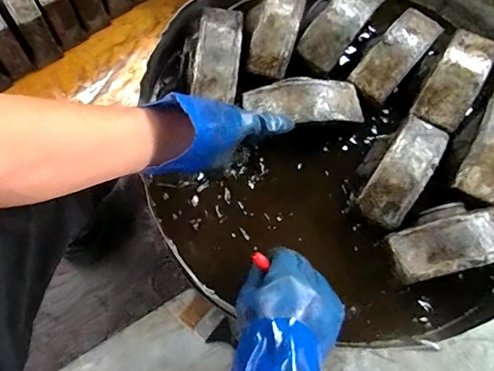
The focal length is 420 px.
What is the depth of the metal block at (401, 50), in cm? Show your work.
Opposite edges: (428, 16), (363, 95)
Physical size ≈ 14.4 cm
Size in pixels = sqrt((428 - 363)^2 + (95 - 16)^2) = 102 px
Depth = focal length * physical size / size in pixels = 420 * 14.4 / 102 = 59.3 cm
